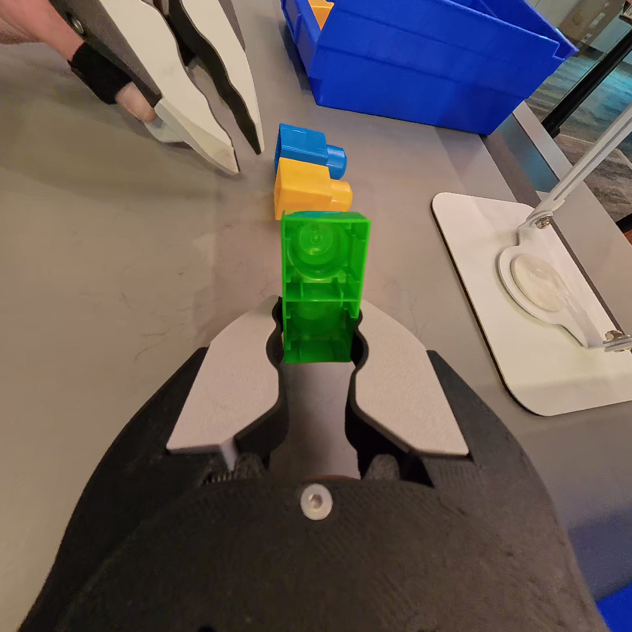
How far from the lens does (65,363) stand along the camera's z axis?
132 millimetres

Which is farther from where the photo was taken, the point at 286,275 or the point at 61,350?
the point at 61,350

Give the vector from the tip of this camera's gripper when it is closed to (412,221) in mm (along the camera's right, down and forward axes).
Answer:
(93, -84, 110)

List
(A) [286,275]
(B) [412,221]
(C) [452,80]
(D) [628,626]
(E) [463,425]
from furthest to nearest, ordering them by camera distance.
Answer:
(C) [452,80], (B) [412,221], (D) [628,626], (A) [286,275], (E) [463,425]

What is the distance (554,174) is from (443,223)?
0.287m

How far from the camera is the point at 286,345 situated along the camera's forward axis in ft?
0.375

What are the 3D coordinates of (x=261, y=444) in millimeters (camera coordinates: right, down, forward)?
(-15, 34, 71)

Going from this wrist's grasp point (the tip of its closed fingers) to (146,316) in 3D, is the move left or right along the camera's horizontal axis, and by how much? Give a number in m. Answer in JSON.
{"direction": "left", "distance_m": 0.098}

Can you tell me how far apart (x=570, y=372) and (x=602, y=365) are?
0.045 metres

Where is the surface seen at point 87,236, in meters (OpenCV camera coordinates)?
(-0.140, -0.049, 0.162)

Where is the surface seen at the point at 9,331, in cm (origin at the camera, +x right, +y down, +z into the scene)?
(-15.2, 0.8, 13.1)

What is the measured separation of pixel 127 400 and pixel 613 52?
2014 mm

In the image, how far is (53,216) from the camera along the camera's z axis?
16.1cm

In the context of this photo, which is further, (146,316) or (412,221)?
(412,221)

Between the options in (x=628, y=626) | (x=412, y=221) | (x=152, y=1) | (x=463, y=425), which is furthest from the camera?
(x=412, y=221)

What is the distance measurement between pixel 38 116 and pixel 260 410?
0.272m

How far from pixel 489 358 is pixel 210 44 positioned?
285mm

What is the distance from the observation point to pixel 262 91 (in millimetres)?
276

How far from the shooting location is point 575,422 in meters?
0.205

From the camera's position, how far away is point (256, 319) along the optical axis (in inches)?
4.27

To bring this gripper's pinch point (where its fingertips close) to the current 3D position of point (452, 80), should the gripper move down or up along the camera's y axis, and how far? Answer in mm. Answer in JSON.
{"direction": "up", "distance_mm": 253}

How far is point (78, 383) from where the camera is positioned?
13.0 centimetres

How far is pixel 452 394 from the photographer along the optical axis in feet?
0.253

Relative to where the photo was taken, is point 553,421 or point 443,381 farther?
point 553,421

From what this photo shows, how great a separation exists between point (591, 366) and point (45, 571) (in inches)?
14.61

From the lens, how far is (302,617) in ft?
0.125

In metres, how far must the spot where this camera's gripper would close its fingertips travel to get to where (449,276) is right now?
0.152
